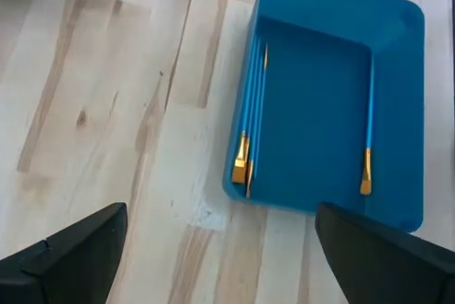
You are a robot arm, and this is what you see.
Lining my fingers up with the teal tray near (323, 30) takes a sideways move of 6.0 in to the right.
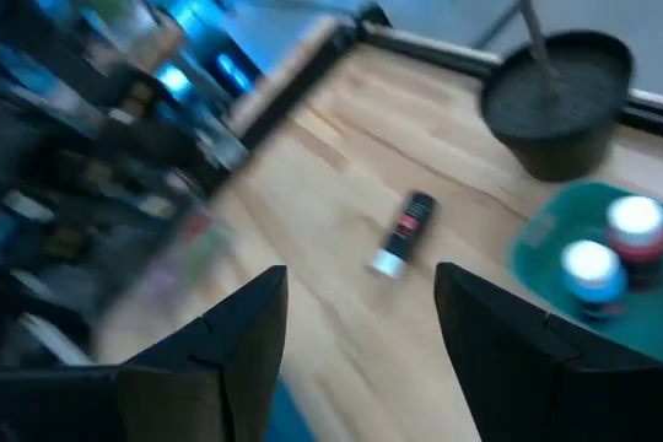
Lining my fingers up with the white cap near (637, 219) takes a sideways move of 7.2 in to the right.
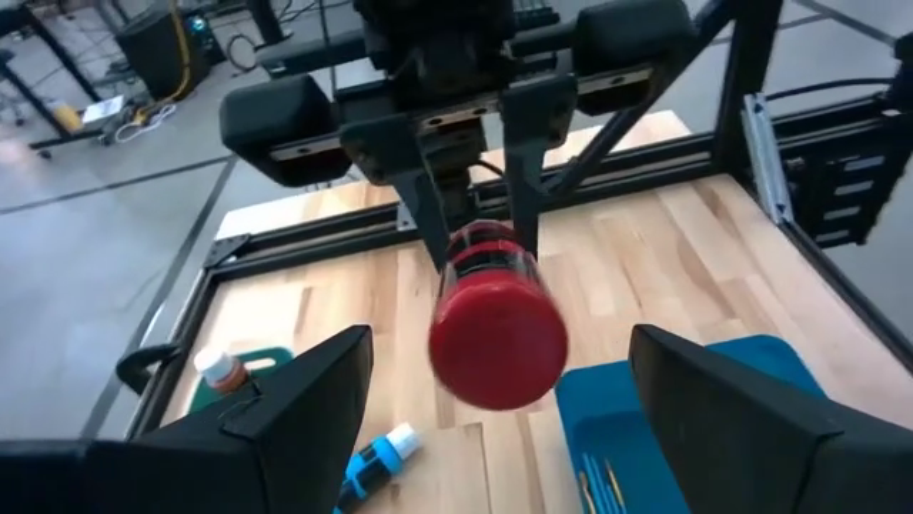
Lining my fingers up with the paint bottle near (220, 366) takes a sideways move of 9.2 in to the left.
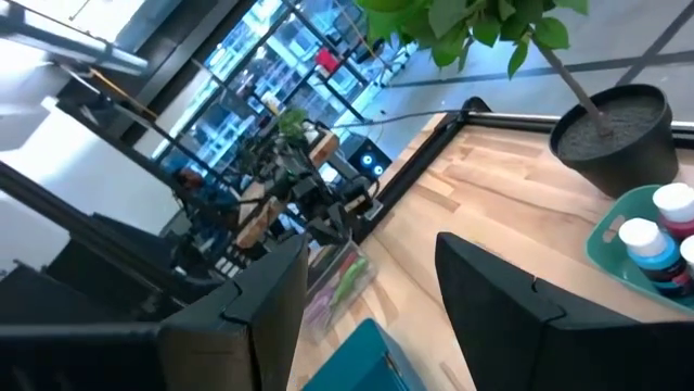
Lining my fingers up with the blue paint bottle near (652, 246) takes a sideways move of 9.6 in to the right.
